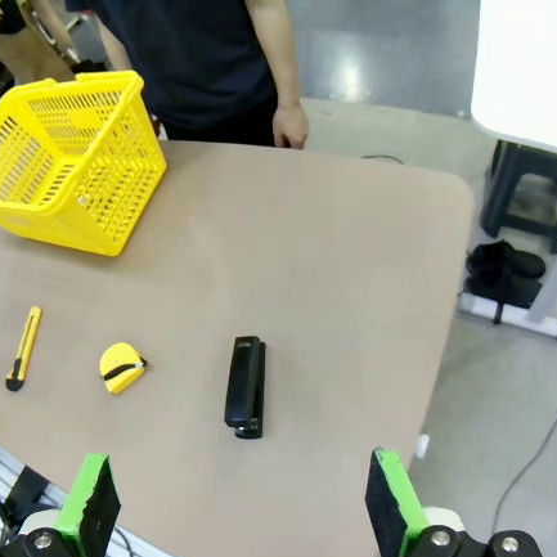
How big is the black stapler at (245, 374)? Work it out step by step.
Actual size ~ 12.0 cm
Endpoints: (242, 438), (247, 336)
Apparent size = sqrt((247 - 242)**2 + (438 - 336)**2) = 102 px
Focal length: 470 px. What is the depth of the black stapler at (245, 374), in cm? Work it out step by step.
Distance = focal length * actual size / apparent size = 470 * 12.0 / 102 = 55.3 cm
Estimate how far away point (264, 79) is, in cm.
88.9
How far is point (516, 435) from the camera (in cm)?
122.3
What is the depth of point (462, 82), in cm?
177.3
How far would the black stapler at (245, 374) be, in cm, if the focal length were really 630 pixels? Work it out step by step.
Distance = focal length * actual size / apparent size = 630 * 12.0 / 102 = 74.1 cm
